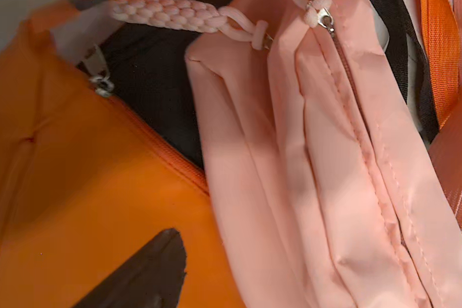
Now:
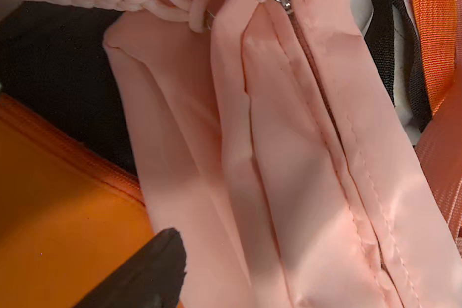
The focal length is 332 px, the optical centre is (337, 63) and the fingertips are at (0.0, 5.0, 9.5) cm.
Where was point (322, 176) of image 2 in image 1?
[355, 165]
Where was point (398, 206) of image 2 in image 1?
[414, 193]
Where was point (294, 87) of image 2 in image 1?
[335, 93]
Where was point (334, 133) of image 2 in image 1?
[365, 131]
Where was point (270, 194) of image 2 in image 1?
[317, 173]
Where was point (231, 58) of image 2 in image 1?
[289, 68]
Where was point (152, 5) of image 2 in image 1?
[226, 28]
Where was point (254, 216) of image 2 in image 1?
[305, 189]
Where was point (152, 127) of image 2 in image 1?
[221, 124]
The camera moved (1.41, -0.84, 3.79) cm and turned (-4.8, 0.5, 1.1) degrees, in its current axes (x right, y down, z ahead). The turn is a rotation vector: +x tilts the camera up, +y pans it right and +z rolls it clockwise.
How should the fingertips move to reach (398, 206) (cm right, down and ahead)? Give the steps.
Same point in image 1: (414, 193)
Lens distortion: small
With the camera's turn undone = (414, 193) rotated by (4.8, -0.5, -1.1) degrees = (411, 160)
Parallax in y = 160 - 206 = -46 px
Pixels from centre = 160 - 63 = 97 px
Depth = (focal length * move down - pixels from centre * move ahead) / parallax = (332 * (-0.84) - 97 * 3.79) / (-46) = (-278.88 - 367.63) / (-46) = -646.51 / (-46) = 14.1 cm
Right of the camera ~ 2.6 cm
Down from the camera ~ 5.7 cm
Offset = (right, down, depth) - fingertips = (2.6, 5.7, 14.1) - (0.0, 5.0, 9.5) = (2.6, 0.7, 4.6) cm
Between the fingers? no
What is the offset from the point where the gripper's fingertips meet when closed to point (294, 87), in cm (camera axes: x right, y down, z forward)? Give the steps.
Same point in image 1: (335, 93)
Lens distortion: small
With the camera's turn undone = (335, 93) rotated by (4.8, -0.5, -1.1) degrees = (332, 65)
Parallax in x = 332 - 294 = 38 px
Pixels from centre = 332 - 337 = -5 px
Depth = (focal length * move right - pixels from centre * move ahead) / parallax = (332 * 1.41 - (-5) * 3.79) / 38 = (468.12 - (-18.95)) / 38 = 487.07 / 38 = 12.8 cm
Right of the camera = (x - centre x) * depth / focal length = (294 - 337) * 12.8 / 332 = -1.7 cm
Down from the camera = (y - centre y) * depth / focal length = (87 - 63) * 12.8 / 332 = 0.9 cm
Offset = (right, down, depth) - fingertips = (-1.7, 0.9, 12.8) - (0.0, 5.0, 9.5) = (-1.7, -4.1, 3.3) cm
Between the fingers? no
